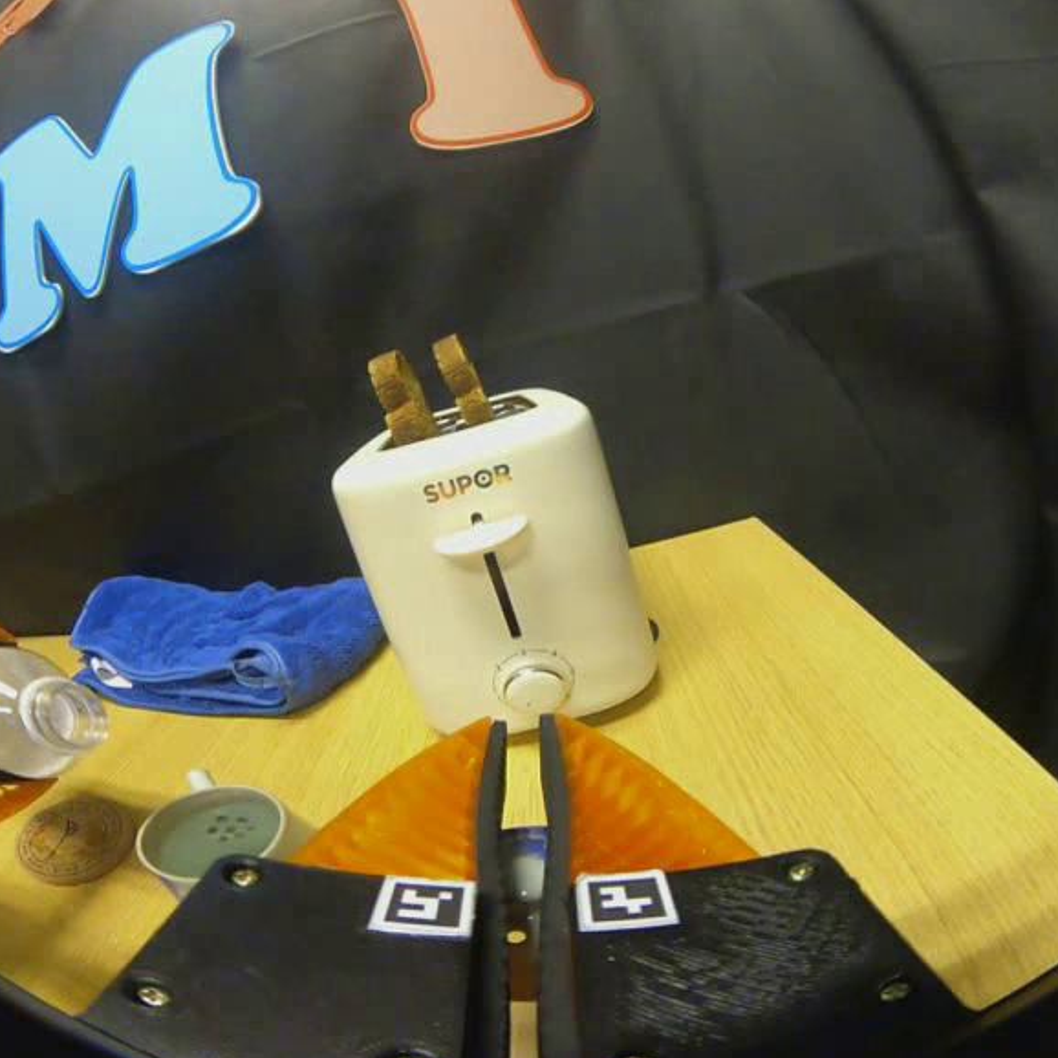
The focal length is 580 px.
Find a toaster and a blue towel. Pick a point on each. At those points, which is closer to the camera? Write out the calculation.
Toaster: at (476, 507), depth ≈ 22.8 cm
Blue towel: at (191, 648), depth ≈ 37.9 cm
Comparison: 22.8 < 37.9
Closer to the camera: toaster
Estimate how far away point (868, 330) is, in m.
0.385
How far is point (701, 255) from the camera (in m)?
0.450
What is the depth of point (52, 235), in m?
0.397
